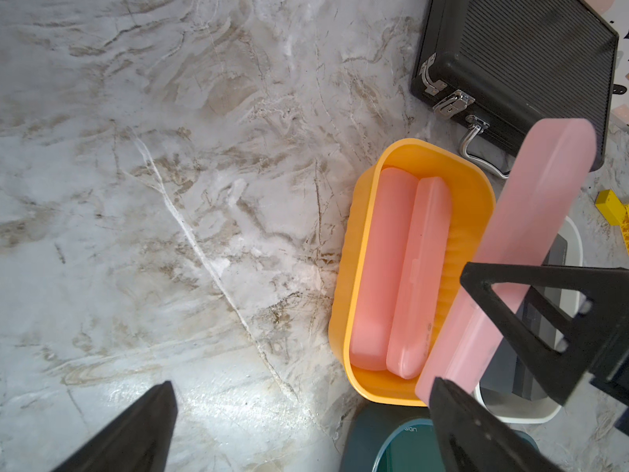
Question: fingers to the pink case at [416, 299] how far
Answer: ~22.9cm.

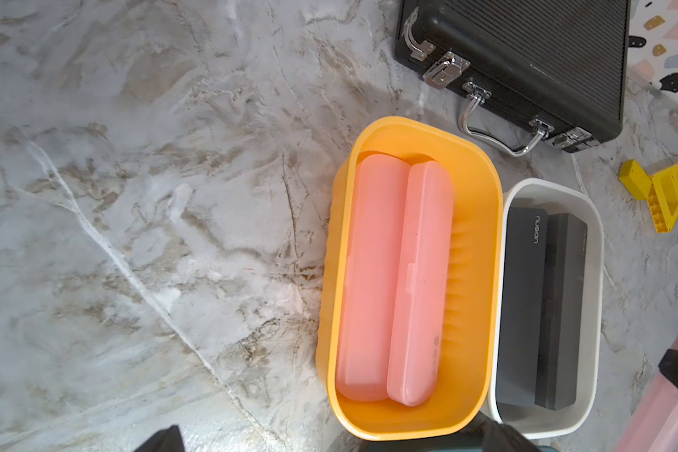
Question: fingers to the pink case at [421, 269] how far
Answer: ~21.5cm.

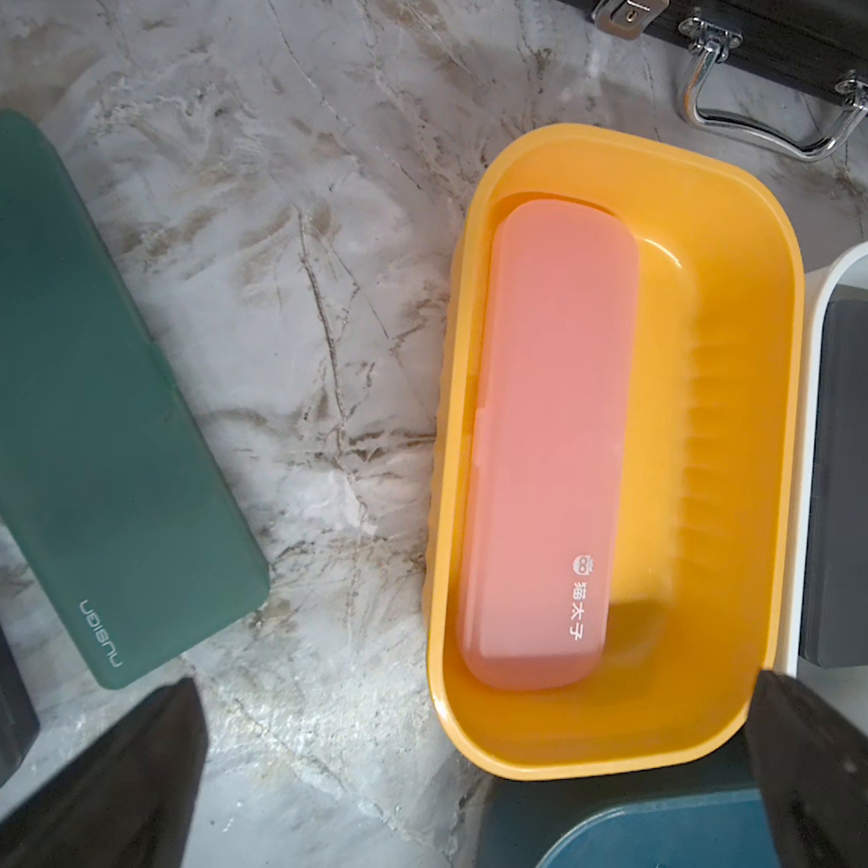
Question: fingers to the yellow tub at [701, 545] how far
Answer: ~23.4cm.

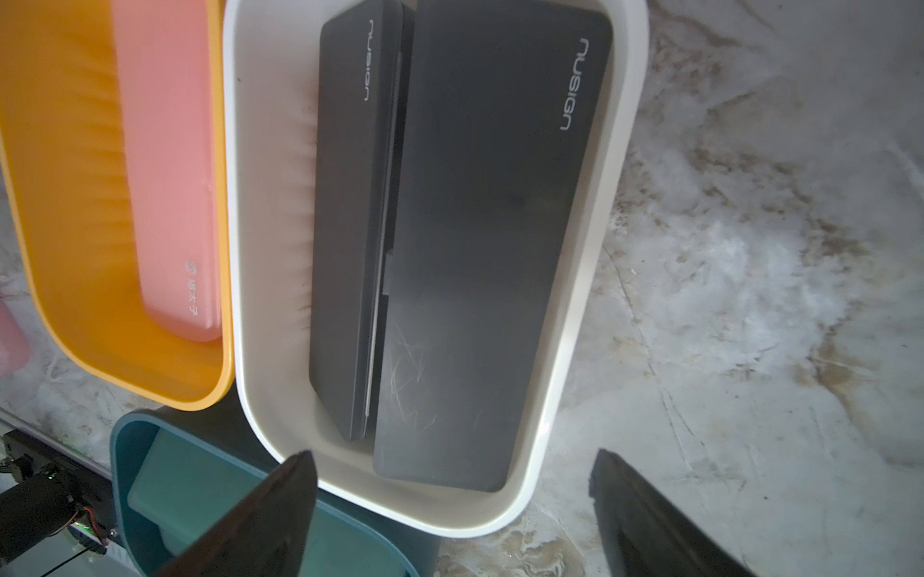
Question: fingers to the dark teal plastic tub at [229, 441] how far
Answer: ~18.1cm.

